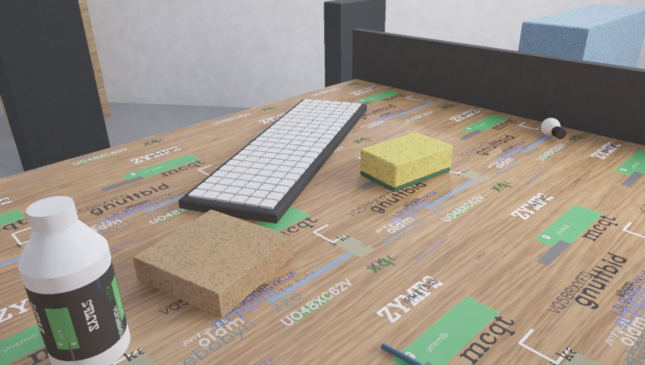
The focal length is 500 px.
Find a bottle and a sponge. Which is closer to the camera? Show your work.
Bottle: pixel (72, 287), depth: about 34.9 cm
Sponge: pixel (405, 161), depth: about 63.7 cm
Compare the depths: 34.9 < 63.7
Closer to the camera: bottle
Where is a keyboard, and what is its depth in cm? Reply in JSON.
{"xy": [276, 163], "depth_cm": 69.3}
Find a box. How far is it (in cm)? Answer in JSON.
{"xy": [214, 261], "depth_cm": 46.7}
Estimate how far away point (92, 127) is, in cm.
273.1
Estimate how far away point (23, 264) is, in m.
0.348
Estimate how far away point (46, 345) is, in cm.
37.6
